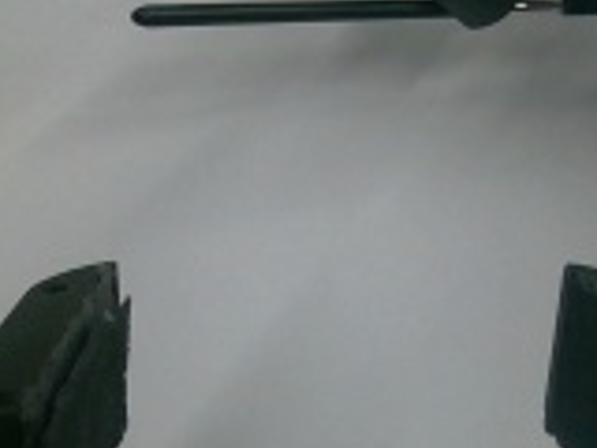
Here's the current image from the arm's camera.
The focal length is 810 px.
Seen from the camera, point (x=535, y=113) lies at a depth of 30.5 cm.
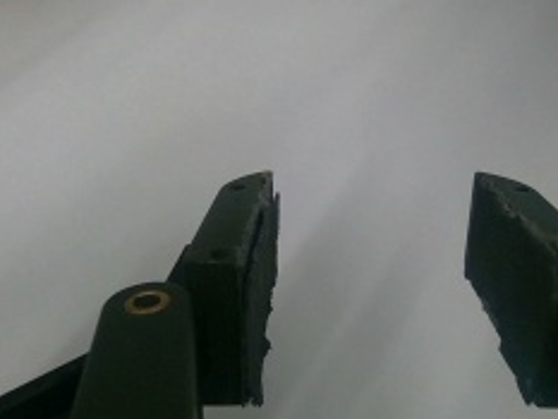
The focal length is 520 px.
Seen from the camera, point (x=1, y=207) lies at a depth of 17.8 cm.
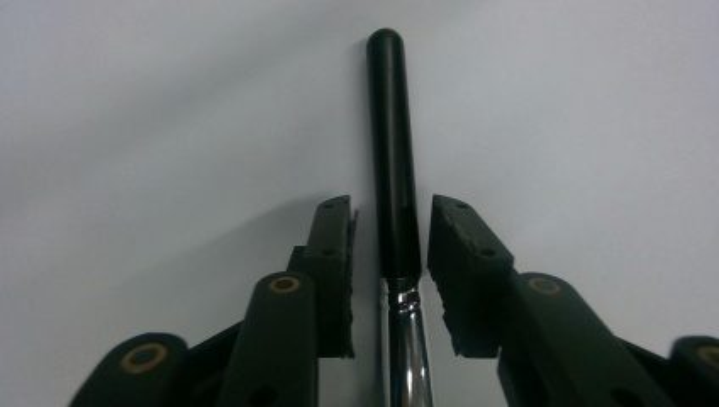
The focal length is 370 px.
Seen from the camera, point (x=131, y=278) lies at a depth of 11.0 cm.
